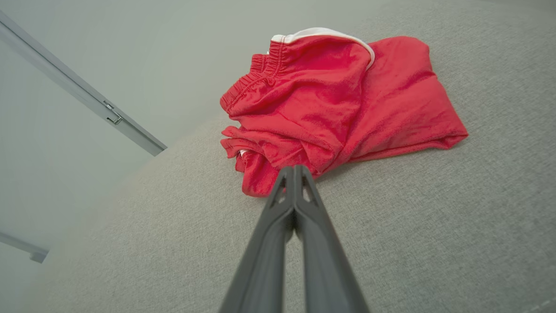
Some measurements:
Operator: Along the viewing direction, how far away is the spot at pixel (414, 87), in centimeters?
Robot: 18.2 centimeters
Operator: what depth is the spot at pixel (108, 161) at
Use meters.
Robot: 0.866 meters
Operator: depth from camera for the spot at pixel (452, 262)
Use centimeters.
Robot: 13.2 centimeters
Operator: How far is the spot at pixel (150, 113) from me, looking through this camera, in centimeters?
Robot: 78.7 centimeters
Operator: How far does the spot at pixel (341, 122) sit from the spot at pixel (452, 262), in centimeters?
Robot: 11.9 centimeters
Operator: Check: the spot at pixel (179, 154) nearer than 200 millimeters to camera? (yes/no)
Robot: no
